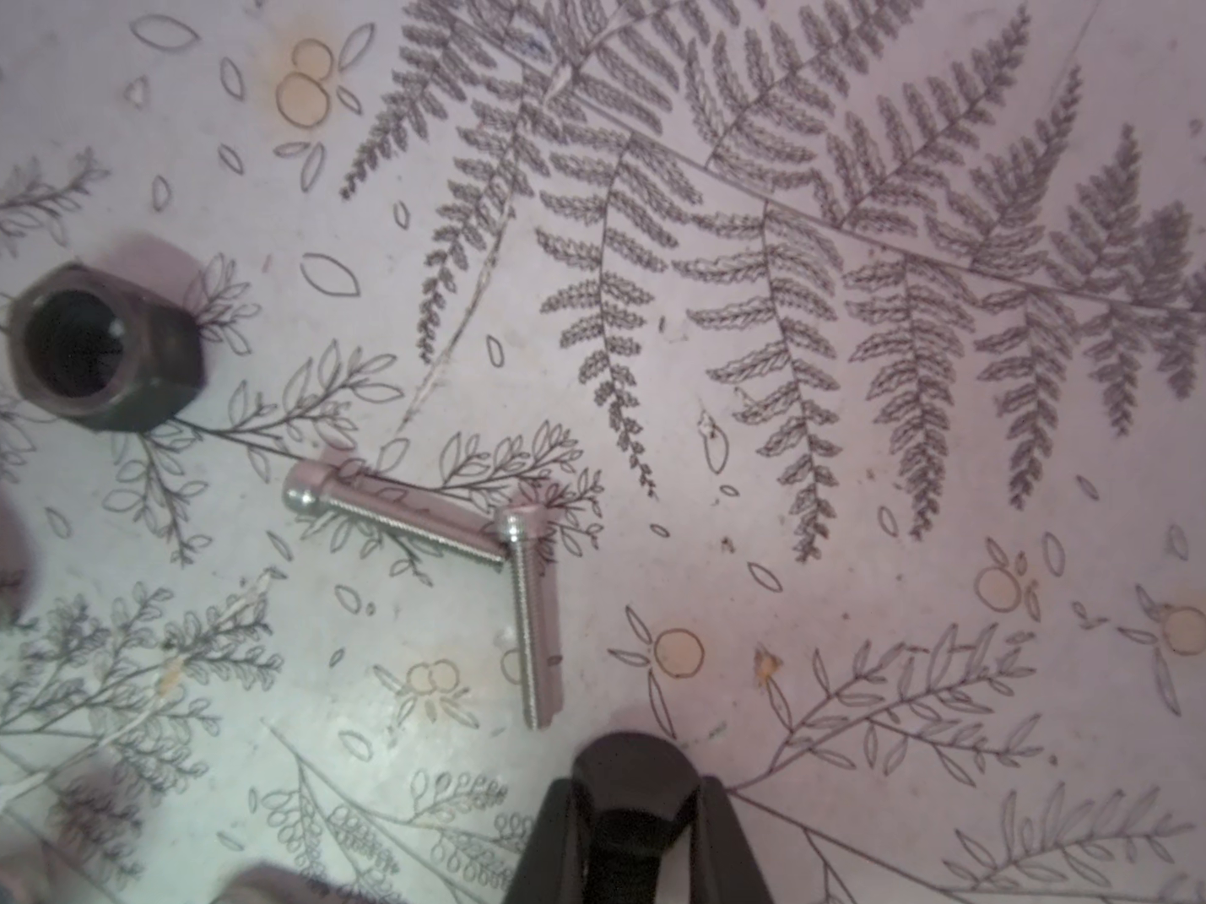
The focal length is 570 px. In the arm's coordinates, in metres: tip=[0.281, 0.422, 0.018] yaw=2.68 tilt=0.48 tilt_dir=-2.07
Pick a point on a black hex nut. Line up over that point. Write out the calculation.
Black hex nut: pixel (101, 348)
Going straight down, the gripper lands at: (643, 801)
Error right in the image ≈ -0.091 m
Error up in the image ≈ 0.073 m
Image right, in the arm's axes = (cos(yaw), sin(yaw)) = (cos(2.68), sin(2.68)) = (-0.895, 0.445)
Image up, in the arm's axes = (-sin(yaw), cos(yaw)) = (-0.445, -0.895)
Move = error right × image right + error up × image up = -0.091 × (-0.895, 0.445) + 0.073 × (-0.445, -0.895) = (0.049, -0.106) m
Target = tip + move = (0.281, 0.422) + (0.049, -0.106) = (0.330, 0.316) m
Distance to move = √(0.049² + (-0.106)²) = 0.117 m
Lined up before moving (within 0.02 m)? 0.117 ≥ 0.02, so no
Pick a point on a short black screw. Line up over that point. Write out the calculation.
Short black screw: pixel (629, 873)
Going straight down, the gripper lands at: (643, 801)
Error right in the image ≈ -0.003 m
Error up in the image ≈ 0.005 m (measured in the arm's xy plane; from this camera angle, the point appears below the landing spot)
Image right, in the arm's axes = (cos(yaw), sin(yaw)) = (cos(2.68), sin(2.68)) = (-0.895, 0.445)
Image up, in the arm's axes = (-sin(yaw), cos(yaw)) = (-0.445, -0.895)
Move = error right × image right + error up × image up = -0.003 × (-0.895, 0.445) + 0.005 × (-0.445, -0.895) = (0.000, -0.006) m
Target = tip + move = (0.281, 0.422) + (0.000, -0.006) = (0.281, 0.416) m
Distance to move = √(0.000² + (-0.006)²) = 0.006 m
Lined up before moving (within 0.02 m)? 0.006 < 0.02, so yes
